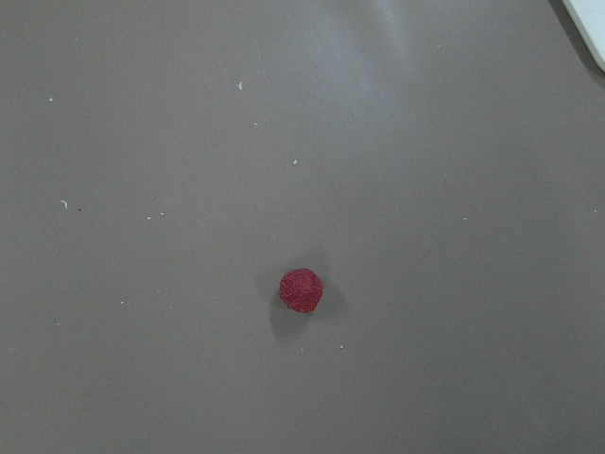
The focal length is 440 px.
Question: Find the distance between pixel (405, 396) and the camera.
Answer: 32.7 cm

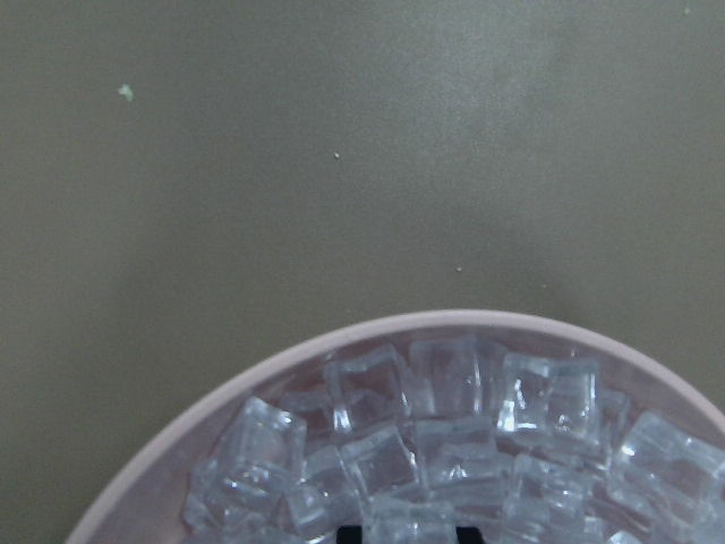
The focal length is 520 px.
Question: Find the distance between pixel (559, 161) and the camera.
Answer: 23.4 cm

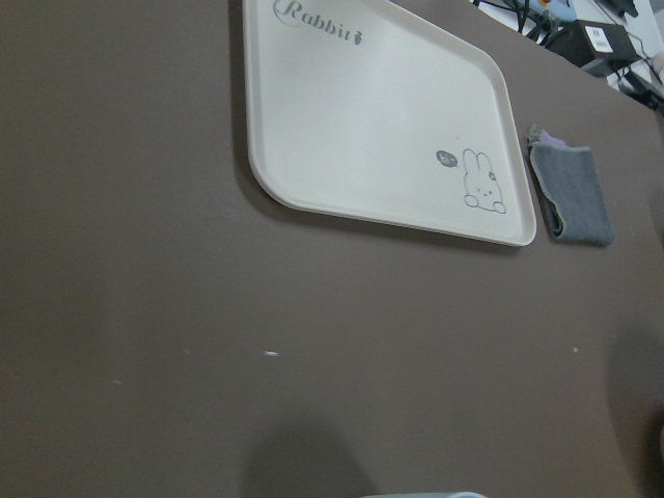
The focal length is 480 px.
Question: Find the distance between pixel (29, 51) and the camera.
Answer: 26.2 cm

